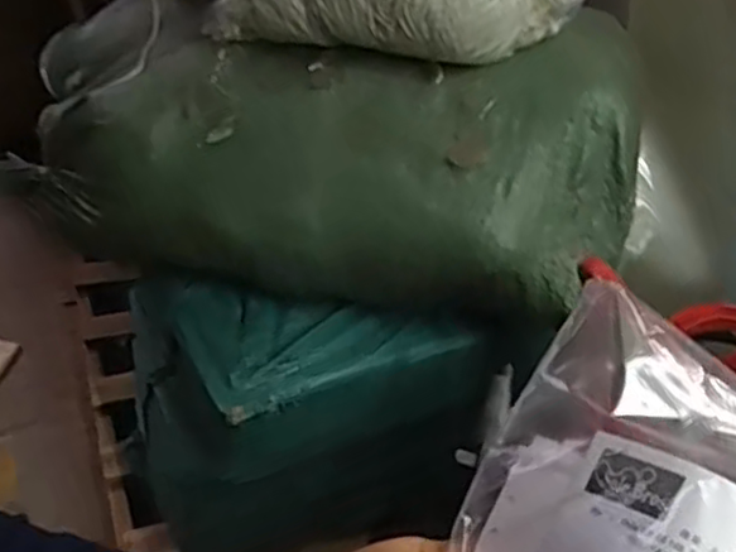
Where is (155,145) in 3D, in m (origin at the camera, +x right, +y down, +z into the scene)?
(-0.261, -0.160, 1.028)

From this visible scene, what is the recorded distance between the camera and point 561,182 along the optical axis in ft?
3.29

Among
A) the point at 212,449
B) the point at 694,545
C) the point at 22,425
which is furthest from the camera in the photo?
the point at 22,425

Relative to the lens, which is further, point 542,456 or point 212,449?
point 212,449

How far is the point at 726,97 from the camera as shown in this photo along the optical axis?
4.320 ft

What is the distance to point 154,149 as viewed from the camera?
103.7cm

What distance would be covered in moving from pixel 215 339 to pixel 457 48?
50.7 cm

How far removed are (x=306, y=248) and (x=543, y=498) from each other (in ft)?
2.77

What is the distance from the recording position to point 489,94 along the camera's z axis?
3.385 ft

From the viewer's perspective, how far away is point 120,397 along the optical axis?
4.994 feet

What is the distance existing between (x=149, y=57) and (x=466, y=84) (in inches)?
17.87

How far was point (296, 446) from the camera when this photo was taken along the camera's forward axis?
4.016ft

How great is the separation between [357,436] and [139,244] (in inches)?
16.26

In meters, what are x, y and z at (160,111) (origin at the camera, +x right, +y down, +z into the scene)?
(-0.240, -0.190, 0.968)

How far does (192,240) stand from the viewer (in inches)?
43.01

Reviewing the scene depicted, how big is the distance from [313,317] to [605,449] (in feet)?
2.86

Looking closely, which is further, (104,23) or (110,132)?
(104,23)

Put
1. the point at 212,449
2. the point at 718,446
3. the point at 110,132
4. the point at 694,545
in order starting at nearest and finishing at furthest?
1. the point at 694,545
2. the point at 718,446
3. the point at 110,132
4. the point at 212,449

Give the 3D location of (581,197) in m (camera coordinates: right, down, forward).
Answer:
(0.265, -0.097, 1.021)

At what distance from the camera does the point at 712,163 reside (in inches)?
55.43

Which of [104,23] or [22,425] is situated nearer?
[104,23]

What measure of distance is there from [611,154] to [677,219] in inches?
21.79

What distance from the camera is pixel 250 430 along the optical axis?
121.8 centimetres
